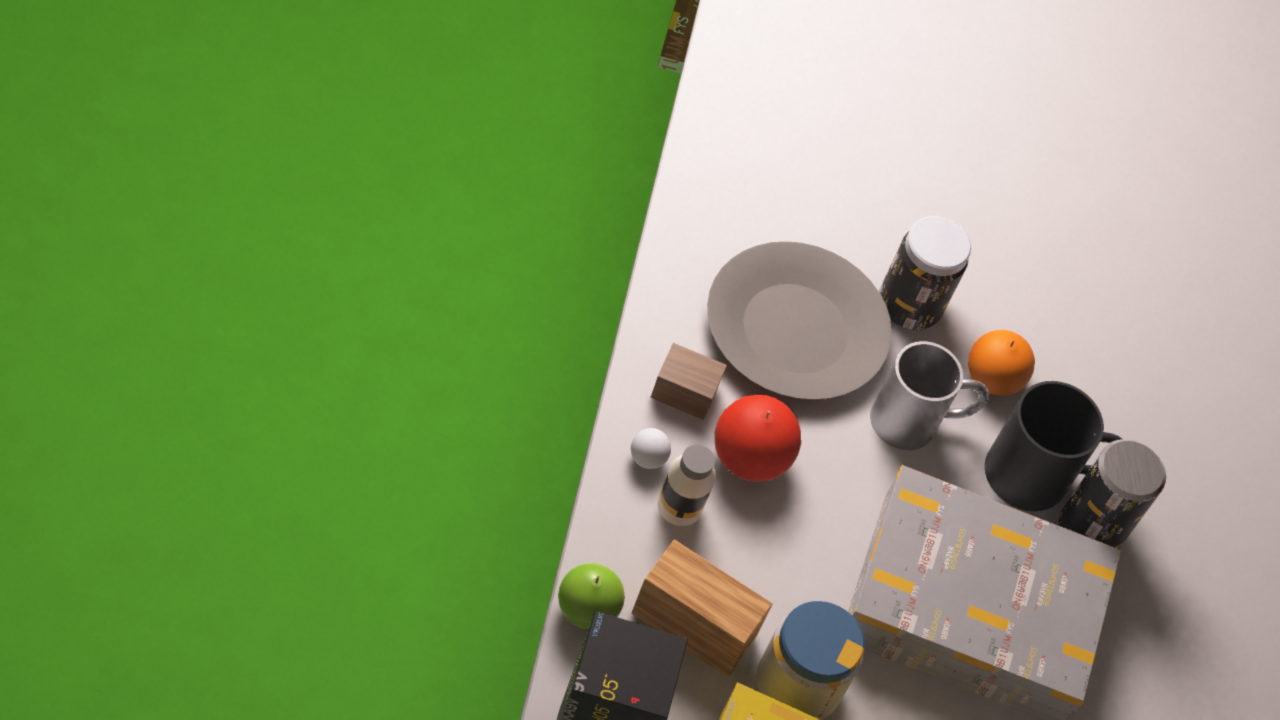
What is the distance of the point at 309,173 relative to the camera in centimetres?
350.3

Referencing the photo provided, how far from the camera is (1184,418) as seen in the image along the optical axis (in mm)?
2358

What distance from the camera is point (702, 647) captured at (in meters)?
2.095

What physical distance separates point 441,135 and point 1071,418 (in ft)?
5.145

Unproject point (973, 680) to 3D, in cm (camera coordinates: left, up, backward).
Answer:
(-30.4, -29.2, -212.7)

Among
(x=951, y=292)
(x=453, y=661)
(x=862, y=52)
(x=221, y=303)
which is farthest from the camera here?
(x=221, y=303)

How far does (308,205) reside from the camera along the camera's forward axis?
347.1 centimetres

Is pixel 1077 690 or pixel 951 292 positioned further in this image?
pixel 951 292

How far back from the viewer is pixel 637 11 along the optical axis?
379.7 centimetres

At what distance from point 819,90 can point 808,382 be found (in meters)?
0.384

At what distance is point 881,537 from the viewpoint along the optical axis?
214.8 centimetres

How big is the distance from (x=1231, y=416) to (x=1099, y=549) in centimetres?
27.9

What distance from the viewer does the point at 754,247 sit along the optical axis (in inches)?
92.53

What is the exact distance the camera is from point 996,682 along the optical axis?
2.116 meters

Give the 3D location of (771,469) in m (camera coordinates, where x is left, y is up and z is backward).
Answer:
(-0.123, -0.102, -2.180)

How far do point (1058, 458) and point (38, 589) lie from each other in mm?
1488

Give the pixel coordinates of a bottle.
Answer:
(687, 486)

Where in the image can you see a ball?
[650, 448]

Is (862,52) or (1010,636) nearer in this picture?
(1010,636)
